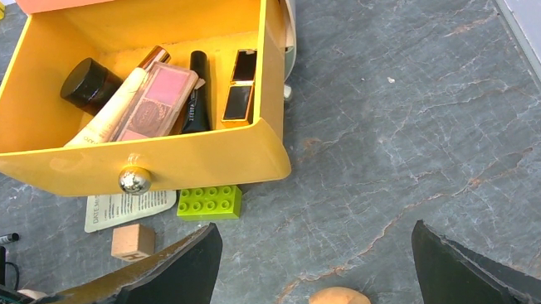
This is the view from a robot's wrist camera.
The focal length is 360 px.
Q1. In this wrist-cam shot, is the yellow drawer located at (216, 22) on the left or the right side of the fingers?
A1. Compared with the jaws, the yellow drawer is off to the left.

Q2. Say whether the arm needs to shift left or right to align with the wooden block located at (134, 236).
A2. In the photo, the wooden block located at (134, 236) is found to the left of the gripper.

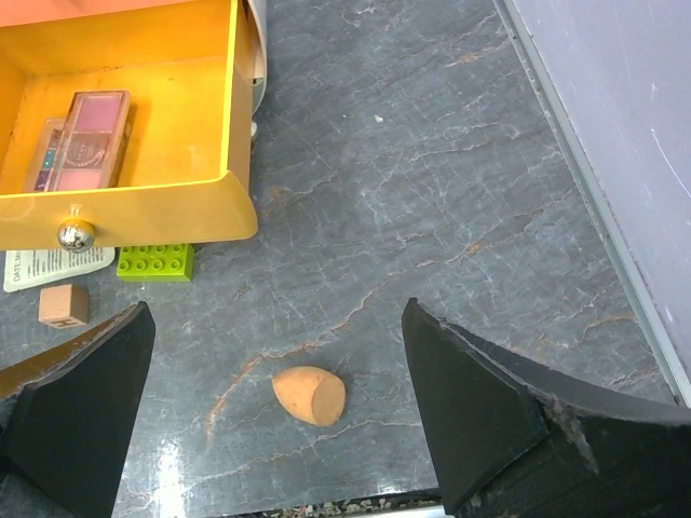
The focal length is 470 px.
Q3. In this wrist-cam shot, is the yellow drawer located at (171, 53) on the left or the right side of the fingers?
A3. Compared with the jaws, the yellow drawer is off to the left.

